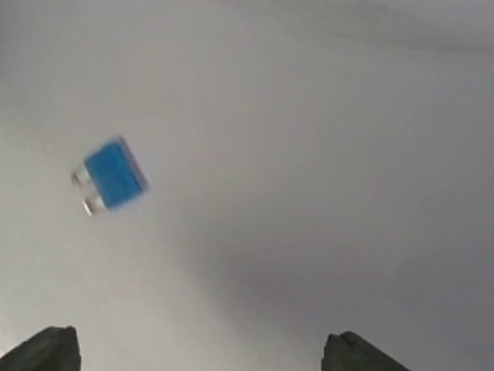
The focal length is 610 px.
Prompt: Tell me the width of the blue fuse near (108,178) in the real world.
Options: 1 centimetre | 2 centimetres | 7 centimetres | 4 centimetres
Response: 2 centimetres

